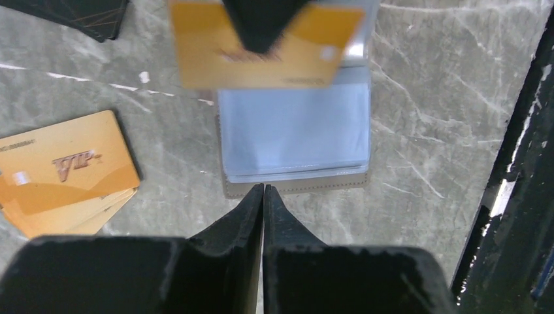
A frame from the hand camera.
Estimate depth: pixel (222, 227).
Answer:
8.8 cm.
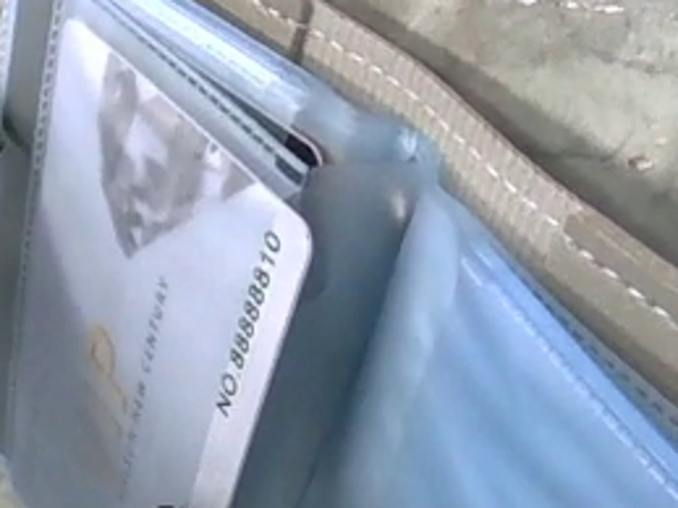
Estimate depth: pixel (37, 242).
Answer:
16.2 cm.
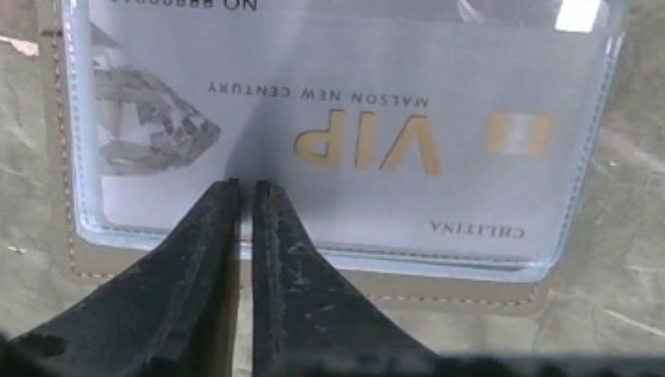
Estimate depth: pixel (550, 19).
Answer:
13.3 cm.
